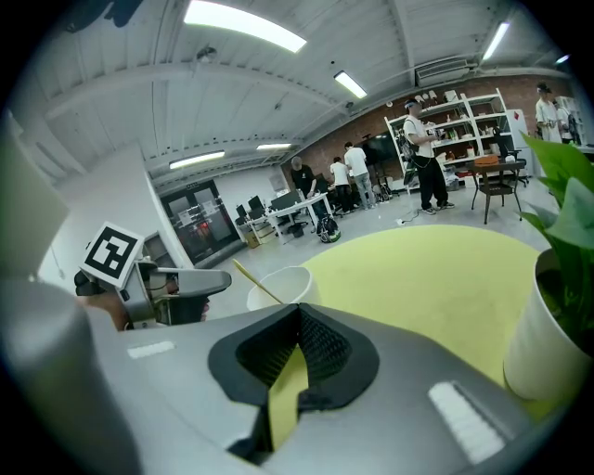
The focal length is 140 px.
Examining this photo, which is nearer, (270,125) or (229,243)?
(270,125)

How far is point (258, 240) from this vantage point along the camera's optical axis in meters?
3.878

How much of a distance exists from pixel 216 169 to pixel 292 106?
2993 mm

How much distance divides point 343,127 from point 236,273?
484.4 cm

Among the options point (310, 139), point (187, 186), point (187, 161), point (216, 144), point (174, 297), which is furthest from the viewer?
point (310, 139)

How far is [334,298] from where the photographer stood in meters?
0.240

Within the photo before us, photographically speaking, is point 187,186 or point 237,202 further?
point 237,202

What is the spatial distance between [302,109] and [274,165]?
2.893m

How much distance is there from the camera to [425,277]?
0.179 metres

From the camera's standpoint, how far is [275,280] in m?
0.224

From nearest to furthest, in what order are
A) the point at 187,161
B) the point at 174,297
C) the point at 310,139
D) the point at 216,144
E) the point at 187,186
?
1. the point at 174,297
2. the point at 187,161
3. the point at 216,144
4. the point at 187,186
5. the point at 310,139

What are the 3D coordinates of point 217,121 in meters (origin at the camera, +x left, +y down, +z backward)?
(1.504, -2.119, -1.941)

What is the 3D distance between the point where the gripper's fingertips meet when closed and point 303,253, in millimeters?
2135

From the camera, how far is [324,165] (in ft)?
14.681

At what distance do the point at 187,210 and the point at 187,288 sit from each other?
4995 mm

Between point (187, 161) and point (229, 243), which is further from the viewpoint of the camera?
point (229, 243)

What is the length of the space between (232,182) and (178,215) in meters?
2.096

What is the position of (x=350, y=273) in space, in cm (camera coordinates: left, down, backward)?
(-11.2, 8.3, -29.0)

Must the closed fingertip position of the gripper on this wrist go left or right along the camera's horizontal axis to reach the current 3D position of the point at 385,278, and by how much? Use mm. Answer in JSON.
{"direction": "right", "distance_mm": 166}

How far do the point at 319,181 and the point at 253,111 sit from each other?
84.37 inches

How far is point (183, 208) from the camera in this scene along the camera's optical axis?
361.7cm

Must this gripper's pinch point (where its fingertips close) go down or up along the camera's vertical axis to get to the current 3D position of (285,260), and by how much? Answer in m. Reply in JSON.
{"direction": "down", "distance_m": 0.360}

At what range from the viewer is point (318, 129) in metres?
3.944

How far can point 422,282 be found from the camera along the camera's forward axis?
0.176 meters

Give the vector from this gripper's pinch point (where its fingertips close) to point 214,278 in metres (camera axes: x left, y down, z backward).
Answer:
(0.100, 0.002, -0.052)

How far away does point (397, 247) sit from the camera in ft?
0.971

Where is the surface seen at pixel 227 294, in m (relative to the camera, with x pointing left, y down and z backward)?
(1.107, 0.924, -1.949)
